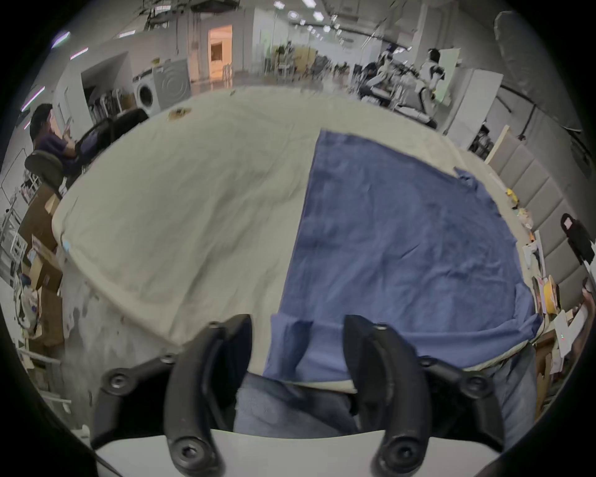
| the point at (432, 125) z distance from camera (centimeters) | 178 |
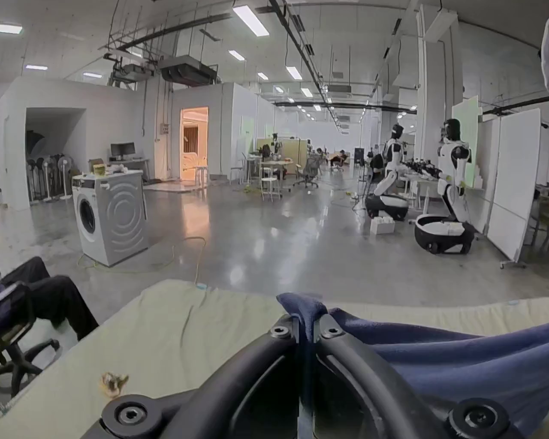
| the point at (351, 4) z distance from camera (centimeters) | 413 |
